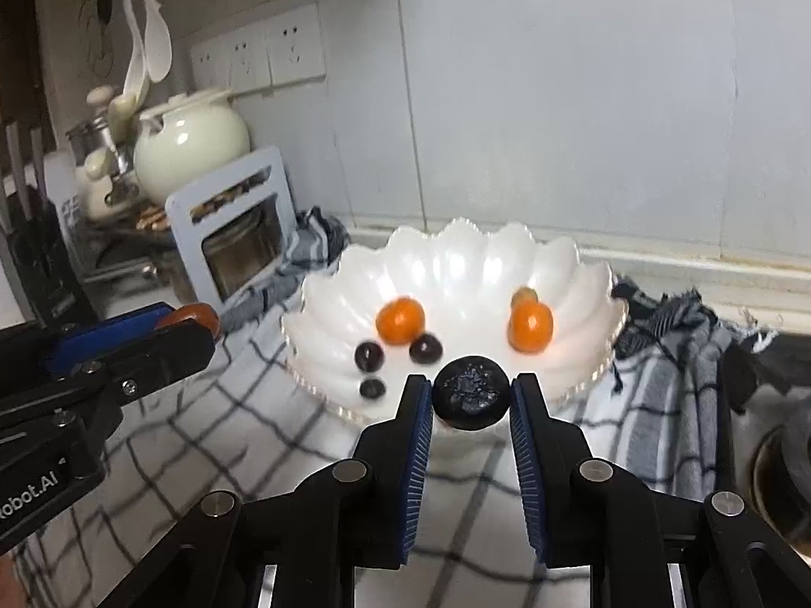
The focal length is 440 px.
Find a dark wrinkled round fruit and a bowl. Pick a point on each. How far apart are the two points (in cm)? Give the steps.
Dark wrinkled round fruit: at (468, 391), depth ≈ 11.9 cm
Bowl: at (577, 269), depth ≈ 41.3 cm
Gap across the image ≈ 10.7 cm
Depth gap = 41.3 - 11.9 = 29.4 cm
Straight-line distance = sqrt(gap across the image^2 + depth gap^2) = sqrt(10.7^2 + 29.4^2) = 31.3 cm
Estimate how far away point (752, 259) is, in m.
0.407
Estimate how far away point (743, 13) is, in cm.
29.4
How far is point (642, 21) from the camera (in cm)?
33.5
